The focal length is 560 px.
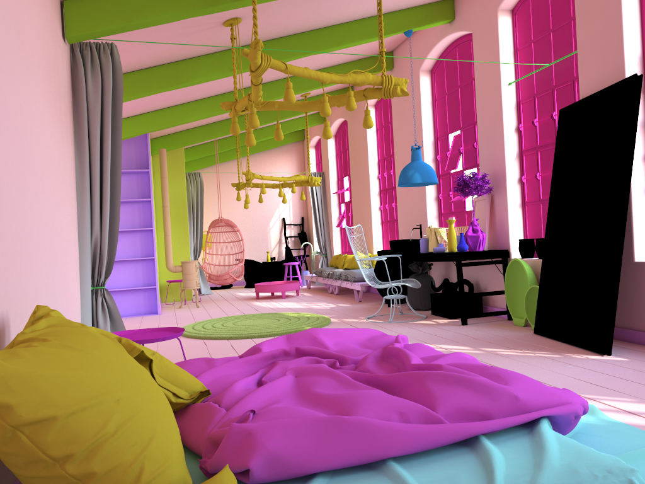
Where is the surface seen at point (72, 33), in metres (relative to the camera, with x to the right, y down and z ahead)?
(-1.87, -1.62, 4.19)

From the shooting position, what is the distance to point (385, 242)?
10626 mm

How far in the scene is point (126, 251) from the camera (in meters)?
9.10

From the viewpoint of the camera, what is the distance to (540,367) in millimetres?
4127

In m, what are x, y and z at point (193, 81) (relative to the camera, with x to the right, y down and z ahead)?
(-1.48, -1.92, 6.42)

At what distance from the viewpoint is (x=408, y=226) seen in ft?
29.8

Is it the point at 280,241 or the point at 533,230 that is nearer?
the point at 533,230

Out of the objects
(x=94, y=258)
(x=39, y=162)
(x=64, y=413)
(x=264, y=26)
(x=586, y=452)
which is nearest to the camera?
(x=64, y=413)

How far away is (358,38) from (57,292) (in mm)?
5030

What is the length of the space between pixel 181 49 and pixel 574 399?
5257 mm

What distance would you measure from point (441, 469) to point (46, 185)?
8.79 feet

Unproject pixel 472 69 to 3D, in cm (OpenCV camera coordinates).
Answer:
(198, -237, 740)

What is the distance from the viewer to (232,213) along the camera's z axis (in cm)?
1476

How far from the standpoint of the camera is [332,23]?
6.80 m

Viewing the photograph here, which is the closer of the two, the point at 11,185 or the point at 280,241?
the point at 11,185

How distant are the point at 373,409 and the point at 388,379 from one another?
37cm

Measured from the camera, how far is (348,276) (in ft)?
32.1

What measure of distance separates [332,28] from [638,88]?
3.72 meters

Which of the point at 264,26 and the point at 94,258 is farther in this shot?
the point at 264,26

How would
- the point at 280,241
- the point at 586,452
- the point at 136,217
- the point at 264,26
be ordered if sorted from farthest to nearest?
the point at 280,241 > the point at 136,217 > the point at 264,26 > the point at 586,452

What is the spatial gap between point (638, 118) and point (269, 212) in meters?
11.1

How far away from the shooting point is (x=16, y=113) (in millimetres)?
2668

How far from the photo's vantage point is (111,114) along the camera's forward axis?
15.2ft
